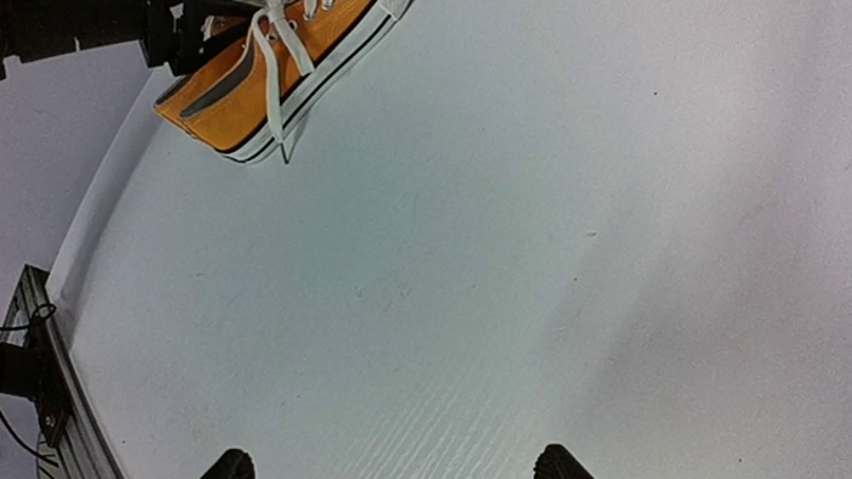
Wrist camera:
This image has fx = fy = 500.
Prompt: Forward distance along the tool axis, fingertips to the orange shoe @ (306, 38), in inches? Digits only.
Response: 12.7

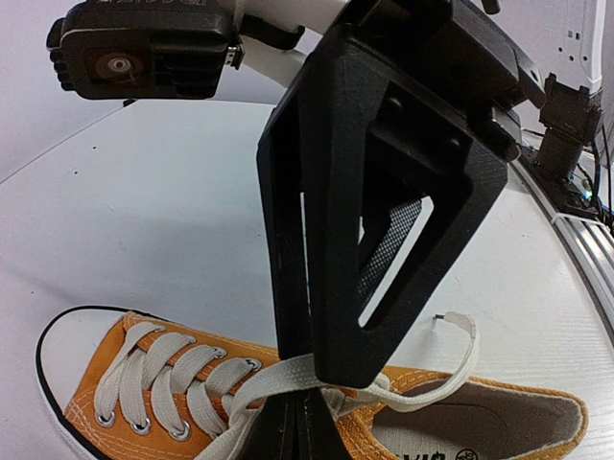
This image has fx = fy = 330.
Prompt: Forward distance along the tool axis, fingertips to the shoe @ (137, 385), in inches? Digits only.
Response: 0.3

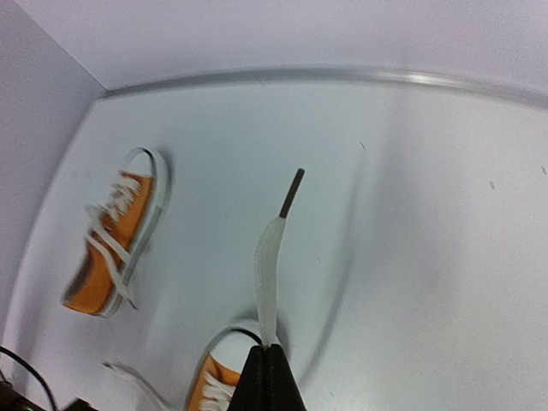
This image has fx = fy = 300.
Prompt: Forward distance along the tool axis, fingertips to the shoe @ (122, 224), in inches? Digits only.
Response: 9.6

